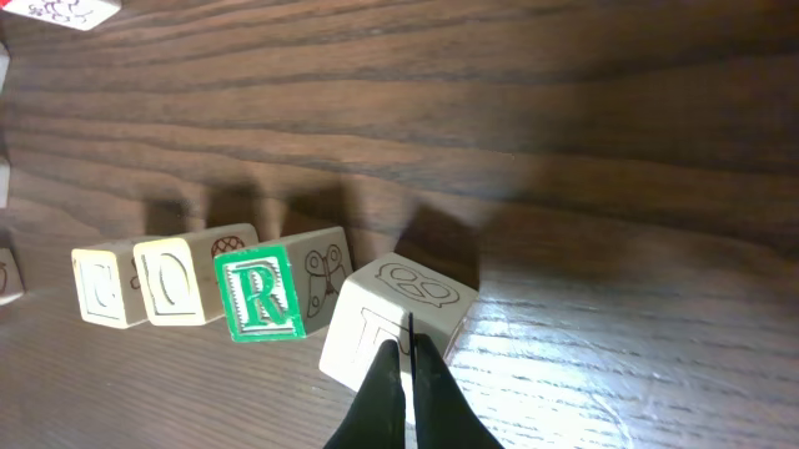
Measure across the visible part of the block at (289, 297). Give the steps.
Actual span ≈ 2.9 cm
Edges: (277, 240), (299, 338)
Span in pixels = √((299 − 277)² + (338 − 240)²) = 100 px
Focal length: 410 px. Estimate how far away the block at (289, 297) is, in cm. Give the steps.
Distance = focal length × actual span / span in pixels = 410 × 2.9 / 100 = 11.9 cm
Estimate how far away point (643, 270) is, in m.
0.101
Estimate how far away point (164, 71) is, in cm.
16.6
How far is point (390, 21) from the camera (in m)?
0.120
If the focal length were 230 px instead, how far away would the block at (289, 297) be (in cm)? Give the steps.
Distance = focal length × actual span / span in pixels = 230 × 2.9 / 100 = 6.7 cm
